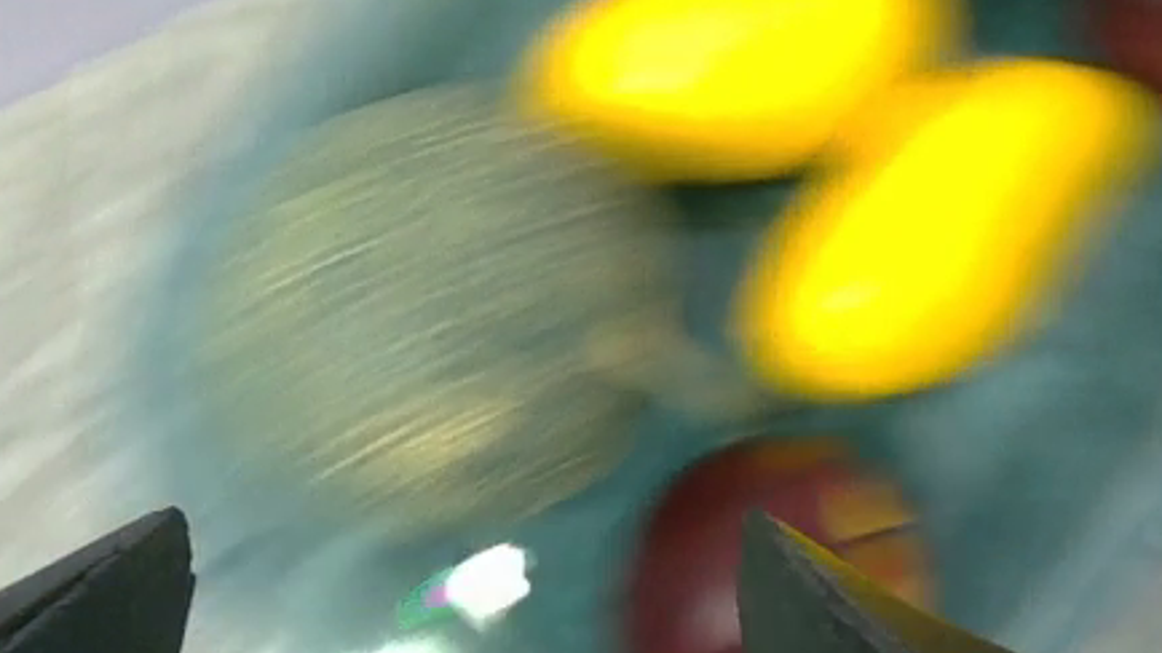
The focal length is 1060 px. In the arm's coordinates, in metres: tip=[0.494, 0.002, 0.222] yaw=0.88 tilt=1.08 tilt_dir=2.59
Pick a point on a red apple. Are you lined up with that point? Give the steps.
Red apple: at (694, 592)
Going straight down, the gripper lands at: (627, 575)
Gap right in the image ~ 0.021 m
Gap up in the image ~ -0.005 m
Image right, in the arm's axes = (cos(yaw), sin(yaw)) = (cos(0.88), sin(0.88)) = (0.637, 0.771)
Image up, in the arm's axes = (-sin(yaw), cos(yaw)) = (-0.771, 0.637)
Move = gap right * image right + gap up * image up = 0.021 * (0.637, 0.771) + (-0.005) * (-0.771, 0.637) = (0.017, 0.013) m
Goal = tip + move = (0.494, 0.002) + (0.017, 0.013) = (0.511, 0.015) m
Distance to move = sqrt(0.017**2 + 0.013**2) = 0.021 m
Lined up (within 0.02 m)? 0.021 >= 0.02, so no
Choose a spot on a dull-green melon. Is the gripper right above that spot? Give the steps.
Dull-green melon: at (421, 306)
Going straight down, the gripper lands at: (627, 575)
Gap right in the image ~ -0.035 m
Gap up in the image ~ 0.059 m
Image right, in the arm's axes = (cos(yaw), sin(yaw)) = (cos(0.88), sin(0.88)) = (0.637, 0.771)
Image up, in the arm's axes = (-sin(yaw), cos(yaw)) = (-0.771, 0.637)
Move = gap right * image right + gap up * image up = -0.035 * (0.637, 0.771) + 0.059 * (-0.771, 0.637) = (-0.068, 0.011) m
Goal = tip + move = (0.494, 0.002) + (-0.068, 0.011) = (0.426, 0.013) m
Distance to move = sqrt((-0.068)**2 + 0.011**2) = 0.069 m
Lined up (within 0.02 m)? 0.069 >= 0.02, so no
